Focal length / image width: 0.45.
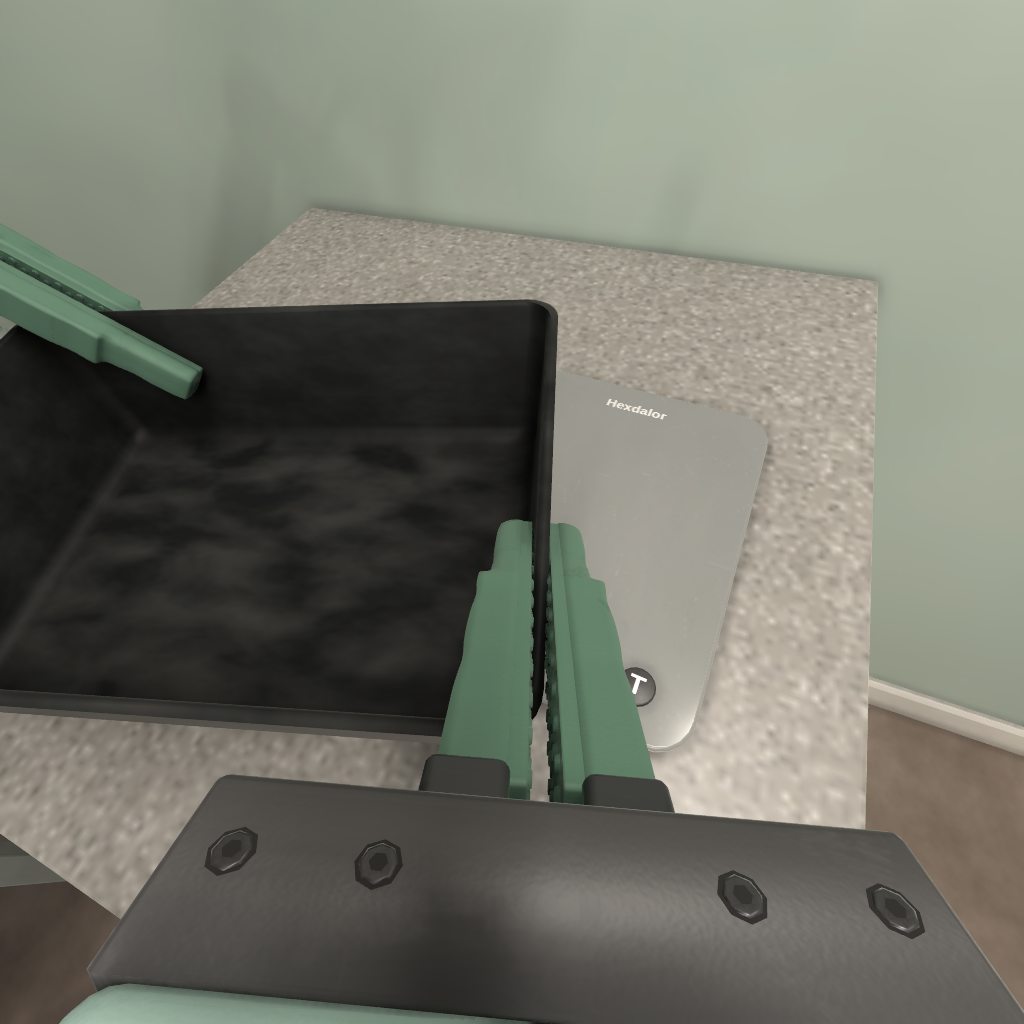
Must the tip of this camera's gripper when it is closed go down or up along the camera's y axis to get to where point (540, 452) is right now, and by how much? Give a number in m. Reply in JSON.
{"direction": "up", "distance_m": 0.031}

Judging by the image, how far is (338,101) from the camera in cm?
47.3

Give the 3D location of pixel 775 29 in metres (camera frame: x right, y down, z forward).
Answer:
(0.176, -0.323, 0.327)

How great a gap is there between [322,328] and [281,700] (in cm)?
15.9

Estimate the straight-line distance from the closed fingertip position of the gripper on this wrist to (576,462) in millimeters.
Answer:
153

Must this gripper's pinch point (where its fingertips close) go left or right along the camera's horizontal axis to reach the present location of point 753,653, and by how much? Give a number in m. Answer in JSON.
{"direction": "right", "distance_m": 0.117}

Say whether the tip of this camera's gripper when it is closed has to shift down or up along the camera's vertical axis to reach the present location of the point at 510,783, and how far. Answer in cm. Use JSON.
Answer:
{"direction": "down", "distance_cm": 2.9}

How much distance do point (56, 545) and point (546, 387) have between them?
247mm

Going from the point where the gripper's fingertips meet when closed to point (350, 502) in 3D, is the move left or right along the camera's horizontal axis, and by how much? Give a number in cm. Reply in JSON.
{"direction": "left", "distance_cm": 8.9}

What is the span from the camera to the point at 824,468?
0.315 metres

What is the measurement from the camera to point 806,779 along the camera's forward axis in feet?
0.729

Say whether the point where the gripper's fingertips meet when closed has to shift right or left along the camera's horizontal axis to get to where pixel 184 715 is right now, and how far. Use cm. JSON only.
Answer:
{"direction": "left", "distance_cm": 9.0}

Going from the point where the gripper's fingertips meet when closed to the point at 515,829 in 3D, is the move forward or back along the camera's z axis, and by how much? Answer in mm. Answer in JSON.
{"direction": "back", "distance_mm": 113}

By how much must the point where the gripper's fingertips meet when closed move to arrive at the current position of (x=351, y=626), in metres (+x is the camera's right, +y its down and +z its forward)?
(-0.077, 0.037, 0.038)

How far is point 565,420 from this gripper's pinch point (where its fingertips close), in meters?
0.182

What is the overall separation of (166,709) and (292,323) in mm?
166

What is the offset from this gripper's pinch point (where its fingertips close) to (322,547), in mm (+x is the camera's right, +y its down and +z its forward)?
(-98, 6, 61)

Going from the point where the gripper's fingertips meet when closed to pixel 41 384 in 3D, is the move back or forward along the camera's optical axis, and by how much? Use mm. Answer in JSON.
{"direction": "forward", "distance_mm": 64}

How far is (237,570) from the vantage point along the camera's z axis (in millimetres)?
225

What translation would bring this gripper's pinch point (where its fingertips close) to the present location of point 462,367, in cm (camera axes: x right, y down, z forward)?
(-3.2, -7.9, 6.2)
